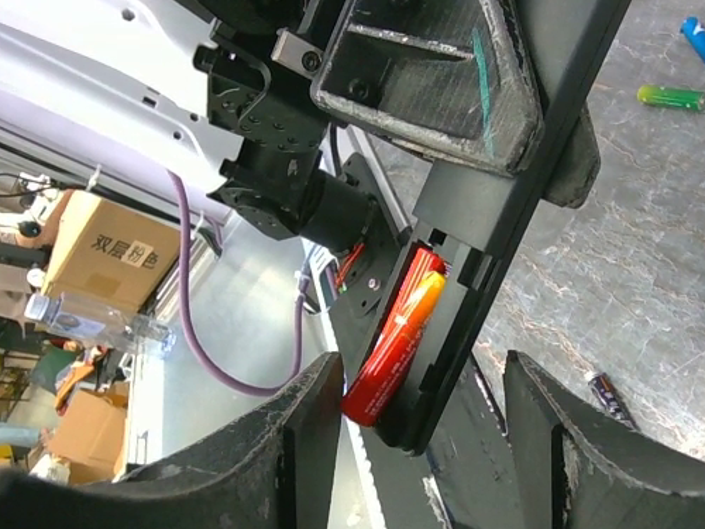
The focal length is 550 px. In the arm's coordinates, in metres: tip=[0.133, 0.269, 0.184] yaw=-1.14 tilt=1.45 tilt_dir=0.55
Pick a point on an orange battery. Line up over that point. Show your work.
Orange battery: pixel (381, 377)
Spot straight below the gripper: (422, 361)
Offset right in the picture: about -0.001 m
Offset up in the picture: about -0.007 m
Picture right, in the arm's axes = (cos(yaw), sin(yaw)) = (cos(-1.14), sin(-1.14)) = (0.418, -0.909)
Picture up, in the arm's axes = (-sin(yaw), cos(yaw)) = (0.909, 0.418)
Move = offset right * picture right + offset up * picture up = -0.001 * (0.418, -0.909) + (-0.007) * (0.909, 0.418) = (-0.007, -0.002) m
New position = tip + move = (0.133, 0.269) + (-0.007, -0.002) = (0.126, 0.267) m
Distance to move = sqrt((-0.007)^2 + (-0.002)^2) = 0.007 m
Lined up before moving (within 0.02 m)? 0.007 < 0.02, so yes
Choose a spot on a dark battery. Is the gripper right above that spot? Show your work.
Dark battery: pixel (609, 399)
Spot straight below the gripper: (422, 361)
Offset right in the picture: about -0.026 m (measured in the arm's xy plane; from this camera angle, the point appears right of the landing spot)
Offset up in the picture: about 0.036 m (measured in the arm's xy plane; from this camera angle, the point appears below the landing spot)
Picture right, in the arm's axes = (cos(yaw), sin(yaw)) = (cos(-1.14), sin(-1.14)) = (0.418, -0.909)
Picture up, in the arm's axes = (-sin(yaw), cos(yaw)) = (0.909, 0.418)
Move = offset right * picture right + offset up * picture up = -0.026 * (0.418, -0.909) + 0.036 * (0.909, 0.418) = (0.022, 0.039) m
New position = tip + move = (0.133, 0.269) + (0.022, 0.039) = (0.155, 0.308) m
Distance to move = sqrt(0.022^2 + 0.039^2) = 0.045 m
Lined up (within 0.02 m)? 0.045 >= 0.02, so no
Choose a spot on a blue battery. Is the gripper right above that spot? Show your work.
Blue battery: pixel (694, 31)
Spot straight below the gripper: (422, 361)
Offset right in the picture: about 0.073 m
Offset up in the picture: about 0.237 m
Picture right, in the arm's axes = (cos(yaw), sin(yaw)) = (cos(-1.14), sin(-1.14)) = (0.418, -0.909)
Picture up, in the arm's axes = (-sin(yaw), cos(yaw)) = (0.909, 0.418)
Move = offset right * picture right + offset up * picture up = 0.073 * (0.418, -0.909) + 0.237 * (0.909, 0.418) = (0.246, 0.033) m
New position = tip + move = (0.133, 0.269) + (0.246, 0.033) = (0.379, 0.302) m
Distance to move = sqrt(0.246^2 + 0.033^2) = 0.248 m
Lined up (within 0.02 m)? 0.248 >= 0.02, so no
